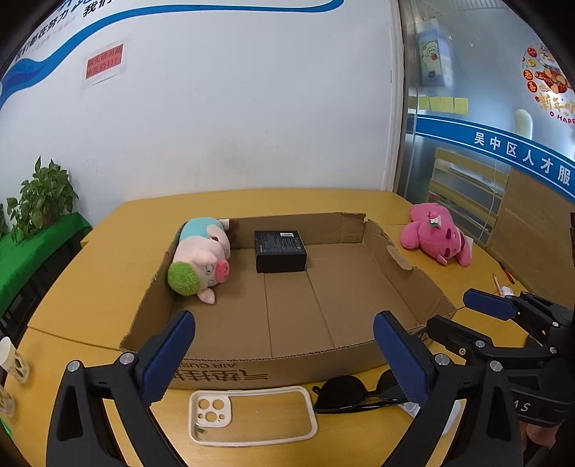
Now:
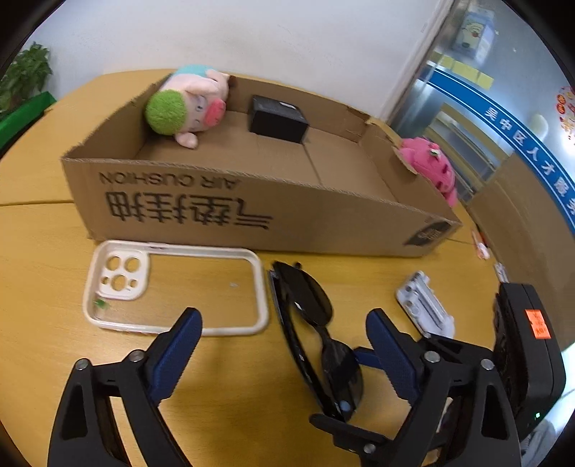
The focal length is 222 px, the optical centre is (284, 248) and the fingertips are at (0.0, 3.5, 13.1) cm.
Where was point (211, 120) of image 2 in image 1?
[221, 278]
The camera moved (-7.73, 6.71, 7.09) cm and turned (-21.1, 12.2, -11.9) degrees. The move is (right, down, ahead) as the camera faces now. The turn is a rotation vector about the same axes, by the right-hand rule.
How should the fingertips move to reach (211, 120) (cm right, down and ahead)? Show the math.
Match in image 1: (221, 278)
Lens distortion: too large to triangulate
Estimated depth: about 25.8 cm
Right of the camera: about -10.2 cm
Down from the camera: about -17.6 cm
From the fingertips = (right, down, depth) - fingertips = (-10.2, -17.6, 25.8) - (0.0, 3.5, 13.1) = (-10.2, -21.1, 12.7) cm
Between the fingers? no
